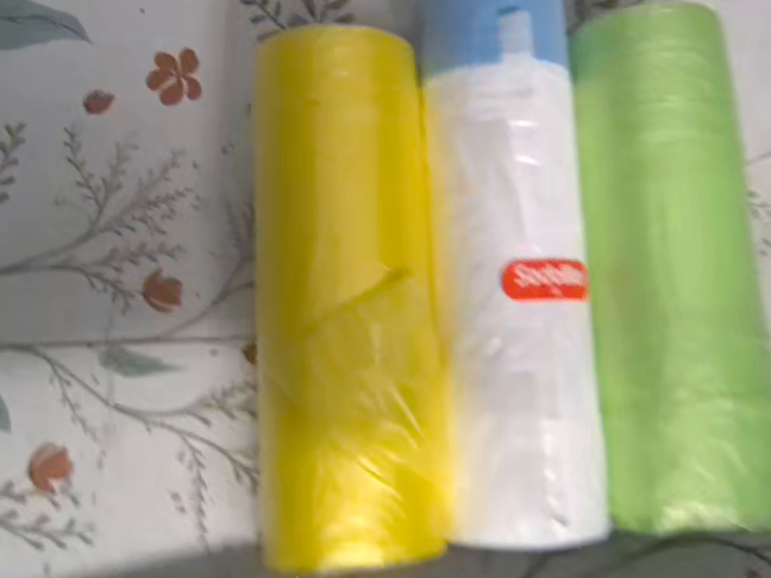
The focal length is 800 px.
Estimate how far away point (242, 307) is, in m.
0.228
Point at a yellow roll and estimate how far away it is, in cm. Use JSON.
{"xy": [349, 340], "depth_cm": 19.1}
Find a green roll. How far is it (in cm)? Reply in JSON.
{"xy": [690, 390], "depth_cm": 20.0}
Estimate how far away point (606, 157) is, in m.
0.213
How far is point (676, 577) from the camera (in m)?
0.240
